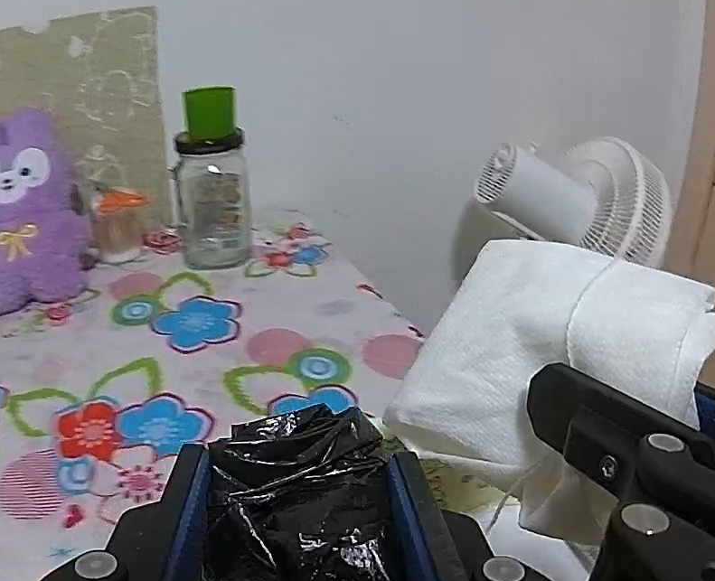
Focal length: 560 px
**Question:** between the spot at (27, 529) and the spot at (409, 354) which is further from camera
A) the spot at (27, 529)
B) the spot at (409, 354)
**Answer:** B

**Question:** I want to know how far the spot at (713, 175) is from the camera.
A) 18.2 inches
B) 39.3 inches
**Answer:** B

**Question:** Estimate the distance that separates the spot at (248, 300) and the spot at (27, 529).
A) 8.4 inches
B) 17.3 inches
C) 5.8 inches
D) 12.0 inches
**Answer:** D

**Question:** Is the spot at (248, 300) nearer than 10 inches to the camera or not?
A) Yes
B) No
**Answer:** B

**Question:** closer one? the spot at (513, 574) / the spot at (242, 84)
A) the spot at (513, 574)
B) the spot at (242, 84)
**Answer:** A

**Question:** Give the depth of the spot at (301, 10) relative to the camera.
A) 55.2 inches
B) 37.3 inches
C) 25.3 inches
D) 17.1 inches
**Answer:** C

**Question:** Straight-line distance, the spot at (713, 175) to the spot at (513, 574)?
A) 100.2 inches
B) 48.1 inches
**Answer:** B

